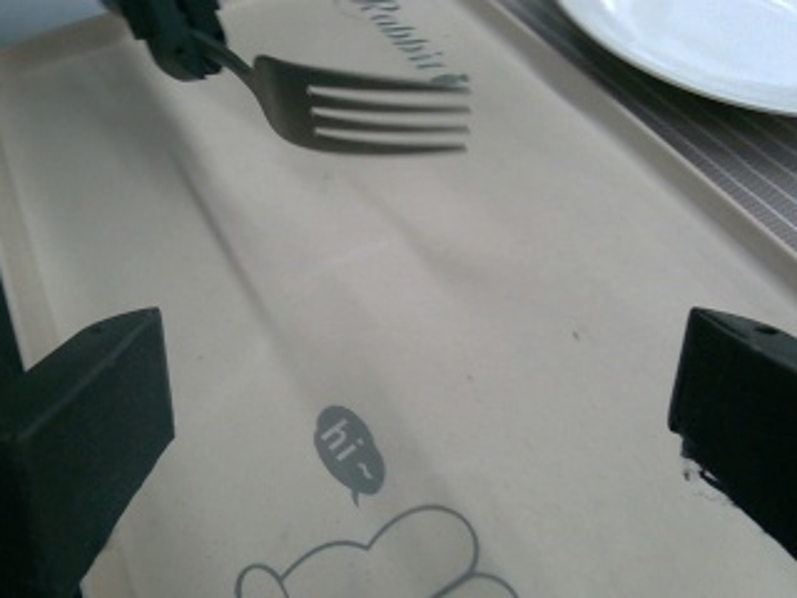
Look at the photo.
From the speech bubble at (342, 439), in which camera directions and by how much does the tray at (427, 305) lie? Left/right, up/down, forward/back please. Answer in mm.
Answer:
Right: 31 millimeters, then up: 45 millimeters, then forward: 26 millimeters
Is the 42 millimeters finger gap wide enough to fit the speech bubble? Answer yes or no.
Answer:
Yes
